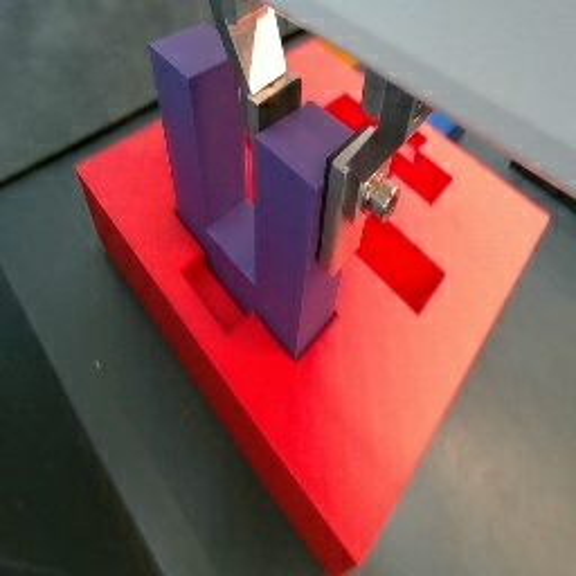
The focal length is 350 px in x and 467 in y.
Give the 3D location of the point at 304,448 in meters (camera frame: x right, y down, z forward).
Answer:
(0.010, 0.053, 0.156)

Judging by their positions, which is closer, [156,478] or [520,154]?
[520,154]

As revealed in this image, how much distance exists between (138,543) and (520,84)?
20.1 centimetres

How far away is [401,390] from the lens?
174 mm

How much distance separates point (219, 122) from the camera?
0.549ft

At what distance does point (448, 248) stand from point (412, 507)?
0.391ft

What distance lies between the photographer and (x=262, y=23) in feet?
0.403

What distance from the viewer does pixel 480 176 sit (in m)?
0.260

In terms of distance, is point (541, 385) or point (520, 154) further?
point (541, 385)

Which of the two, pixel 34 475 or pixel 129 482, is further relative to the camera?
pixel 129 482

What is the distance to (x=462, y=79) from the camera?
66 millimetres

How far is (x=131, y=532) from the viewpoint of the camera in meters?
0.177

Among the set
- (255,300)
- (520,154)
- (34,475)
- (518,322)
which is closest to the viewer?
(520,154)

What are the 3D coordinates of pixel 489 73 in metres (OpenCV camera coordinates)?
(0.037, -0.029, 0.062)

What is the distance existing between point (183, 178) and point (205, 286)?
1.93 inches

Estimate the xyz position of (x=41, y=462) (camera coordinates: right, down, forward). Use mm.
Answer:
(-102, 55, 148)

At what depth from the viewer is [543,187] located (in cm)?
34.7

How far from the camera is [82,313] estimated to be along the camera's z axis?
9.27 inches

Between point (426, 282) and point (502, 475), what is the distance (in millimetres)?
99

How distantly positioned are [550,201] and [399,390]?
0.936 ft

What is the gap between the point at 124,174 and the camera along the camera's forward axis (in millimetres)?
223

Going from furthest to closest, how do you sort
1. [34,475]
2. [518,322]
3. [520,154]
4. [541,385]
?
[518,322], [541,385], [34,475], [520,154]

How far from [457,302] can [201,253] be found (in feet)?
0.491
